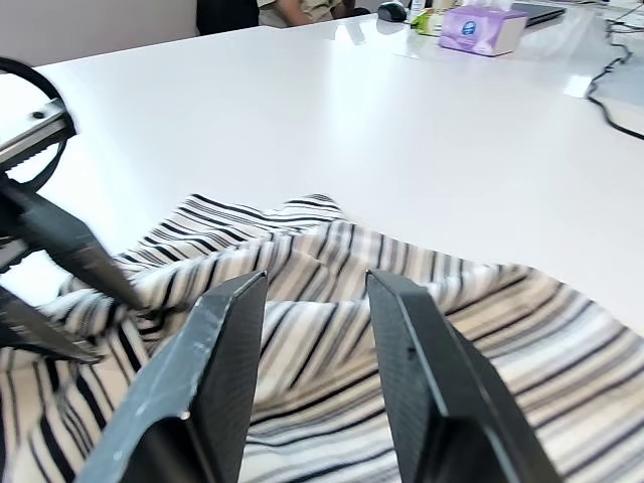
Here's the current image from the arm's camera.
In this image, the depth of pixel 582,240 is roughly 23.2 cm.
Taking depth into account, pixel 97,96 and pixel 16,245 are 43.2 cm apart.
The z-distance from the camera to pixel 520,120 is 39.1 cm.
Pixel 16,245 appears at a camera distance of 14.0 cm.
